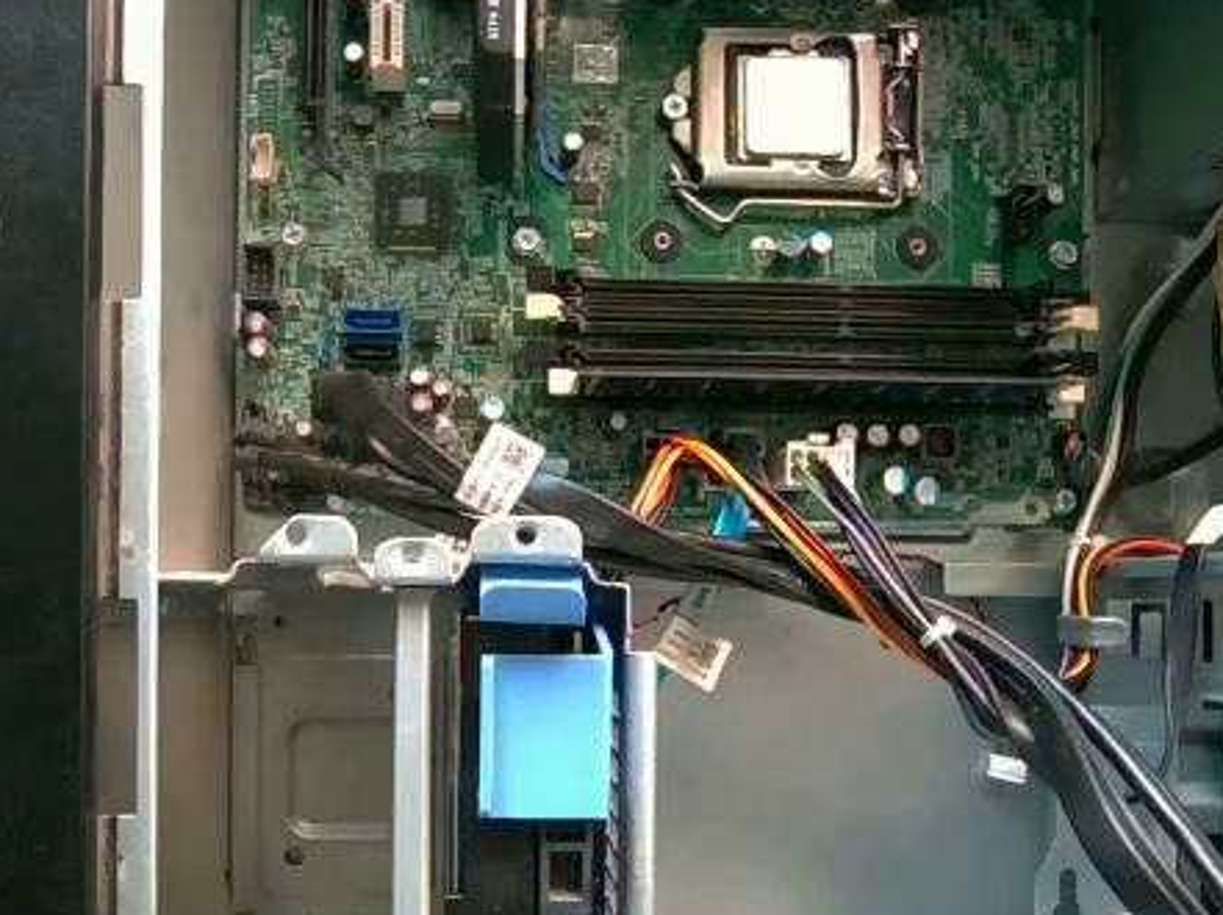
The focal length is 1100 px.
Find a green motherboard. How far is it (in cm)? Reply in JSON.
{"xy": [378, 212], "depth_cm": 30.9}
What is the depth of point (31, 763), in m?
0.153
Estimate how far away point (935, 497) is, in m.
0.310
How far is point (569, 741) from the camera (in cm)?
17.3
